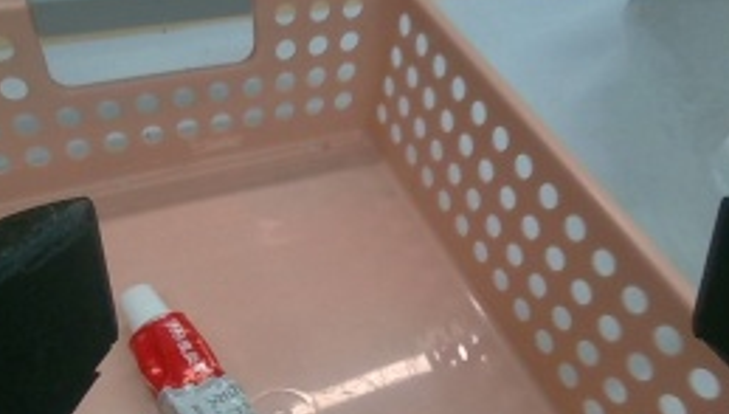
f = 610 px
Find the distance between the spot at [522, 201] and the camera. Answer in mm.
218 millimetres
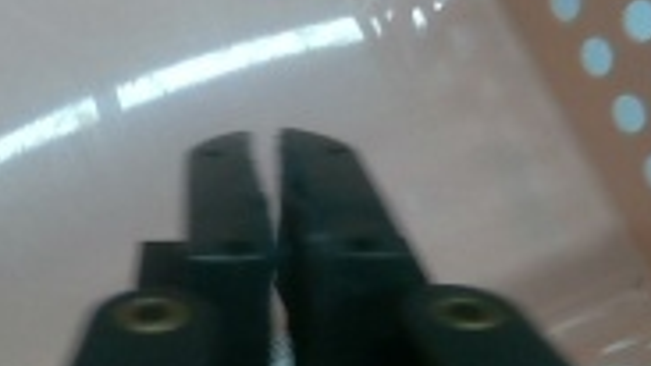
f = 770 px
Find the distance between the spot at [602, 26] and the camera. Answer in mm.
182 millimetres
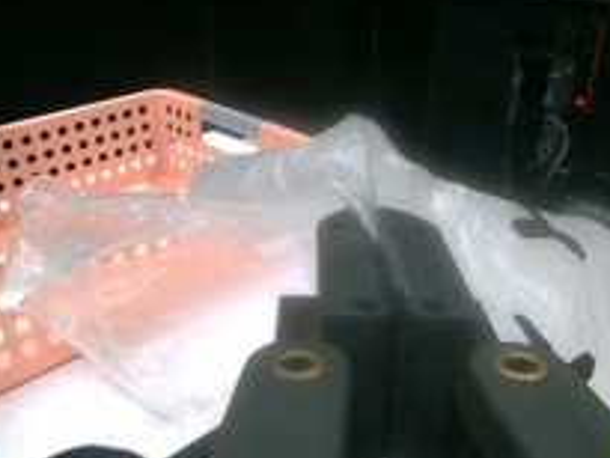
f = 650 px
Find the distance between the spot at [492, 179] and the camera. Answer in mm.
1791 millimetres
